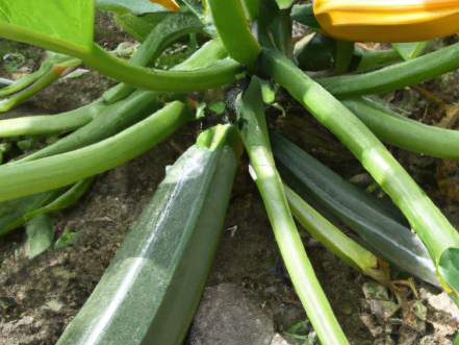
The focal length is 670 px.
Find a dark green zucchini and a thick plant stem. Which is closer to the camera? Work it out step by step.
Dark green zucchini: pixel (355, 210), depth ≈ 58.2 cm
Thick plant stem: pixel (367, 153), depth ≈ 48.3 cm
Depths: 48.3 < 58.2
Closer: thick plant stem
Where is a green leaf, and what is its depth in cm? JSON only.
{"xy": [138, 24], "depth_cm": 68.5}
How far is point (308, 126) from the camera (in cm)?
65.3
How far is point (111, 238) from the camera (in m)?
0.616
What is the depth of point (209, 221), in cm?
55.2
